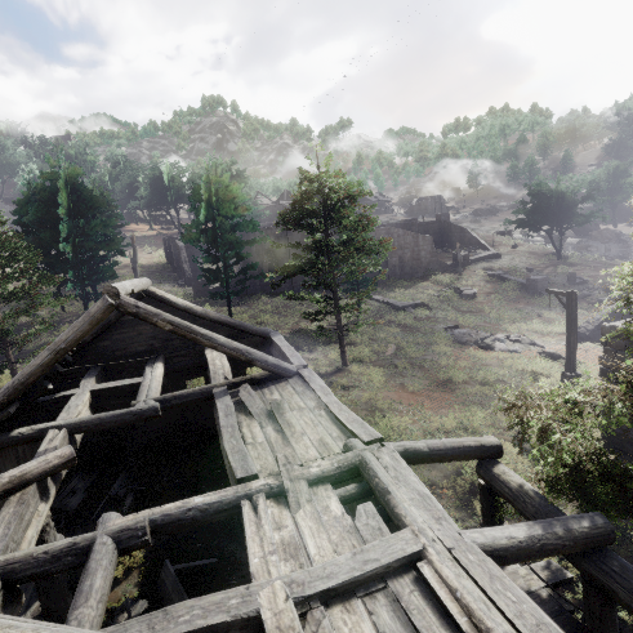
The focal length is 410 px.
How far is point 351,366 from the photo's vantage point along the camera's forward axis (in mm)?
22609

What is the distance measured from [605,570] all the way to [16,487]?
9709 mm

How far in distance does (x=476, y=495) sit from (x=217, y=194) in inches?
871

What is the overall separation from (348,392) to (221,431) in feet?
34.8

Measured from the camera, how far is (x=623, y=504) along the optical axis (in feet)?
24.0

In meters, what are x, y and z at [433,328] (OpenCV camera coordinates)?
(8.20, 0.78, 29.89)

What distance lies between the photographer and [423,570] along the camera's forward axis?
532 cm

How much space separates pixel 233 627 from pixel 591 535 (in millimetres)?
5030

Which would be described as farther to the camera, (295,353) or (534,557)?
(295,353)

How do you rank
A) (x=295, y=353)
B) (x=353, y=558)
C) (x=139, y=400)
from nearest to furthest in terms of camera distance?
(x=353, y=558), (x=139, y=400), (x=295, y=353)

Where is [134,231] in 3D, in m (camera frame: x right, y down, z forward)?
(-33.80, -15.79, 73.70)

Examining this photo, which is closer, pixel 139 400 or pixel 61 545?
pixel 61 545

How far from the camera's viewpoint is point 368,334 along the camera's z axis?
27.3 metres

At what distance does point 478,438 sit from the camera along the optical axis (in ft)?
27.9

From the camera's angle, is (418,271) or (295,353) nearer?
(295,353)

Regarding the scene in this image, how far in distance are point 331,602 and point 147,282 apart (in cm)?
1185

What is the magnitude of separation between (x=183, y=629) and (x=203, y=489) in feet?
33.5

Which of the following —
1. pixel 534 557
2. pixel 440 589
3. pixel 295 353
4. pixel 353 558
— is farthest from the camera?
pixel 295 353

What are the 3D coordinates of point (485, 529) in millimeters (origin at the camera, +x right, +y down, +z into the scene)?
(2275, 2883, 5923)

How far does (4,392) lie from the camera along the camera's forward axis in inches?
373

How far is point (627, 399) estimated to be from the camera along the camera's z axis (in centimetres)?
724

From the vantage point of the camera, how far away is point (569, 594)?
1048cm

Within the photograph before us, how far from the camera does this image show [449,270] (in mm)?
47834
